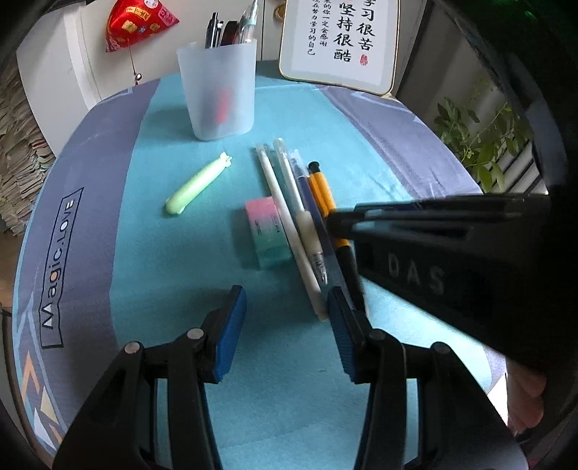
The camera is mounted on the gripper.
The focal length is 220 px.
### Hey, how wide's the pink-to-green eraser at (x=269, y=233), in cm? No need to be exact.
Roughly 2 centimeters

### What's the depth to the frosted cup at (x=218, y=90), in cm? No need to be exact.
Roughly 15 centimeters

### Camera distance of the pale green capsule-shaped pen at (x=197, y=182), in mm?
Roughly 153 millimeters

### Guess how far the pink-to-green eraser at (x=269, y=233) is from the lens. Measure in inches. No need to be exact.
Roughly 5 inches

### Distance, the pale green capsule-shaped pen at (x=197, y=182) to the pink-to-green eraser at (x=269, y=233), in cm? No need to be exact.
Roughly 7 centimeters

